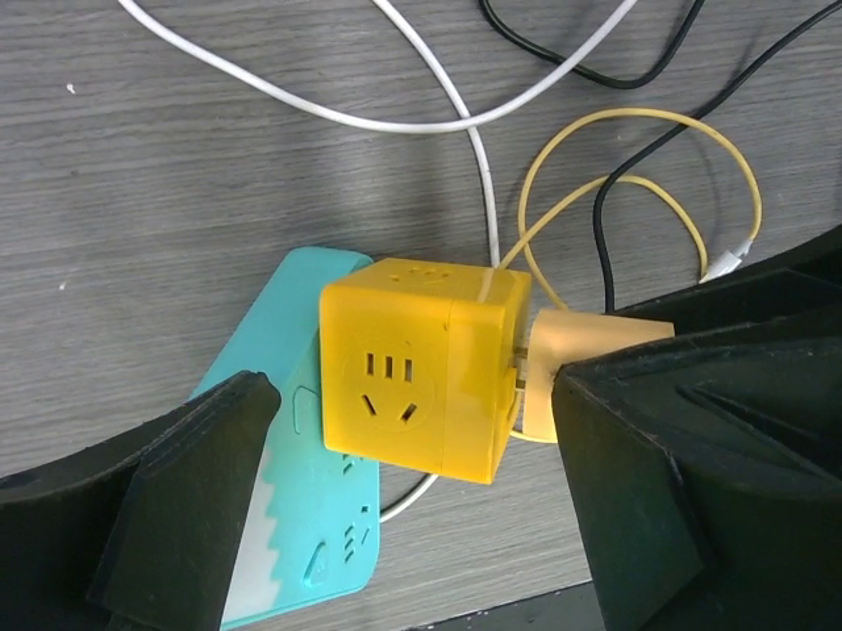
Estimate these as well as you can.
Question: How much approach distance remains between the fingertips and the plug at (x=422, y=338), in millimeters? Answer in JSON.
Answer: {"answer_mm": 10}

